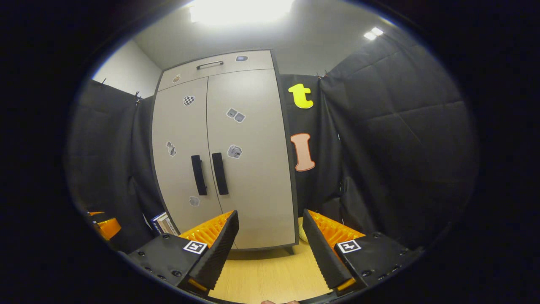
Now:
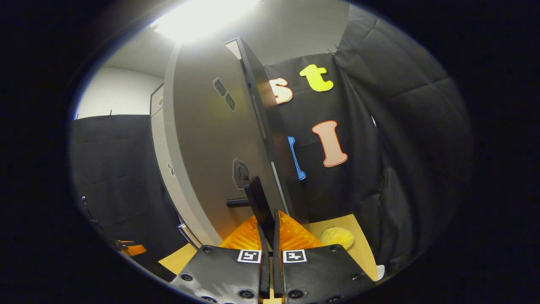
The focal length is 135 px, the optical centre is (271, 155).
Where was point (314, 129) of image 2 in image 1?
[291, 138]
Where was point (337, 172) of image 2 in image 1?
[305, 176]
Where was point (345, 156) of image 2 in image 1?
[313, 164]
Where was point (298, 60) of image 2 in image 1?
[290, 77]
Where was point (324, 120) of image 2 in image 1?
[300, 132]
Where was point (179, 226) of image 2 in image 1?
[156, 218]
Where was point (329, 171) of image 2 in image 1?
[299, 175]
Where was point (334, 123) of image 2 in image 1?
[308, 136]
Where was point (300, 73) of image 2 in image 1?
[289, 89]
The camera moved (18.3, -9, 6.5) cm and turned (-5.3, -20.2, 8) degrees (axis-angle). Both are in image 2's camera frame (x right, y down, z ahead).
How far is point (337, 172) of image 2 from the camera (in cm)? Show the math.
Match in image 1: (305, 176)
Lens distortion: too large to triangulate
Depth by eye ≈ 82.5 cm
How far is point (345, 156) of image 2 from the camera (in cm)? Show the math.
Match in image 1: (313, 164)
Lens distortion: too large to triangulate
Depth by eye ≈ 80.5 cm
